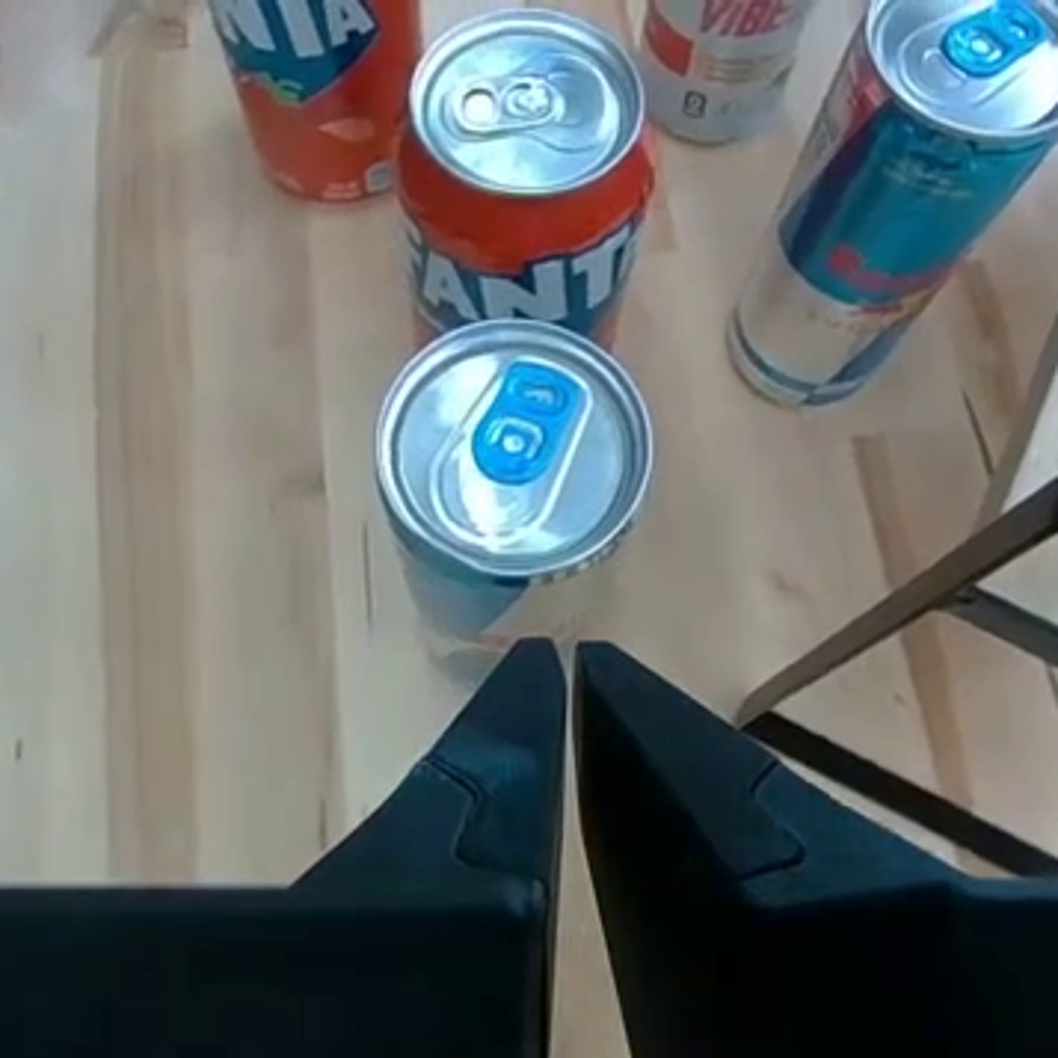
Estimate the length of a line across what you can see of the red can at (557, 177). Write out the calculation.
Physical size ≈ 6.0 cm
Edges: (398, 174), (653, 179)
Size in the image = sqrt((653 - 398)^2 + (179 - 174)^2) = 255 px
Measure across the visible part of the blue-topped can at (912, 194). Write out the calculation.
Physical size ≈ 4.8 cm
Edges: (815, 126), (975, 238)
Size in the image = sqrt((975 - 815)^2 + (238 - 126)^2) = 195 px
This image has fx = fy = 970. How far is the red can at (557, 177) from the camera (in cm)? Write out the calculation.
Depth = focal length * physical size / size in the image = 970 * 6.0 / 255 = 22.8 cm
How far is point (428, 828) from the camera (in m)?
0.065
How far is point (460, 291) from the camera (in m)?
0.244
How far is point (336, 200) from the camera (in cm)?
35.1
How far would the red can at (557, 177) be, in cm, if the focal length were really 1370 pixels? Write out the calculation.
Depth = focal length * physical size / size in the image = 1370 * 6.0 / 255 = 32.2 cm
